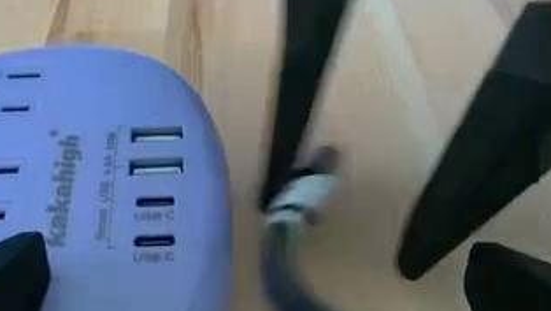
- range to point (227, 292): 126mm
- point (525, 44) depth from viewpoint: 141mm
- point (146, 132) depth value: 144mm
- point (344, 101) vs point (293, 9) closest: Point (293, 9)
